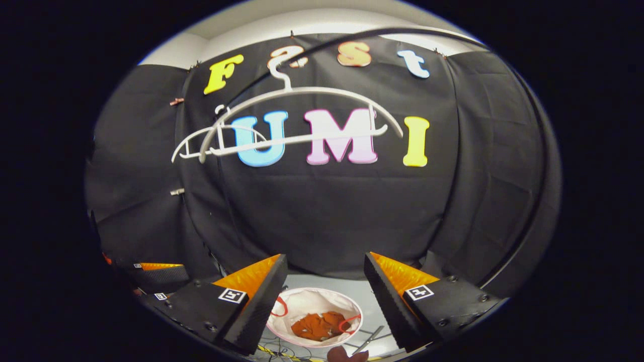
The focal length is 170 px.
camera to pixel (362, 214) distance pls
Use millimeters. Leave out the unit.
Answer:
849
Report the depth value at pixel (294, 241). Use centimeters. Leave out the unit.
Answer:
92.6
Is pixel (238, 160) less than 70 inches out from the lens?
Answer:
yes
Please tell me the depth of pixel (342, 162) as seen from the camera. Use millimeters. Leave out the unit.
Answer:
767
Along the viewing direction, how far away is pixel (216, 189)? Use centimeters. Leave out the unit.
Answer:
84.2
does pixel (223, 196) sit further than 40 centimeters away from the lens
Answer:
yes
